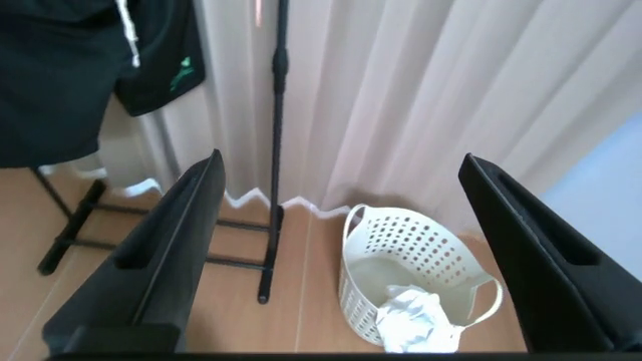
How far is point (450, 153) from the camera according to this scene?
3.617 feet

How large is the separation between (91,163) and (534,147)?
1.676 metres

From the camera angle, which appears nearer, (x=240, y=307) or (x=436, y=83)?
(x=436, y=83)

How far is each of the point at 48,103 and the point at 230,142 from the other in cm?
57.2

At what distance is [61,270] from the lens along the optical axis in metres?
1.125

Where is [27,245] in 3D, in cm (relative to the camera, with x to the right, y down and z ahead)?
(-105.2, 23.0, 116.4)

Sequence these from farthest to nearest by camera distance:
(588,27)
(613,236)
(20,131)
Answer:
(613,236) > (588,27) > (20,131)

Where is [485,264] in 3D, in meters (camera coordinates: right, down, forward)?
(0.719, 0.353, 1.378)

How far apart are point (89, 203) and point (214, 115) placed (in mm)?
669

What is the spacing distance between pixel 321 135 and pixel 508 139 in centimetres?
60.8

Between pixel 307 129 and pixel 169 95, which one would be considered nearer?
pixel 169 95

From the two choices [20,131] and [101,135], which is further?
[101,135]

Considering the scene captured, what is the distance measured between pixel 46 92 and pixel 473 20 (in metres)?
0.895

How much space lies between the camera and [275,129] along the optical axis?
769mm

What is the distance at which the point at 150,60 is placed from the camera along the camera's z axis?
711 millimetres

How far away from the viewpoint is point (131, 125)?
3.806 ft

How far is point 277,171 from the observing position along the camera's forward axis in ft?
2.926

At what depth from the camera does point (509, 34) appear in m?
0.776

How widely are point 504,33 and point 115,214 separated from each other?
1.442 m

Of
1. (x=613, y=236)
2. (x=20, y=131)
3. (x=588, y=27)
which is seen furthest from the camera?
(x=613, y=236)

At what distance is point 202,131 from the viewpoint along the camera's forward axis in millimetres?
1143

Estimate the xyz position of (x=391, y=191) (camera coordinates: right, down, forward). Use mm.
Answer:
(291, 36, 1272)

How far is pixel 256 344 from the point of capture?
1.064m
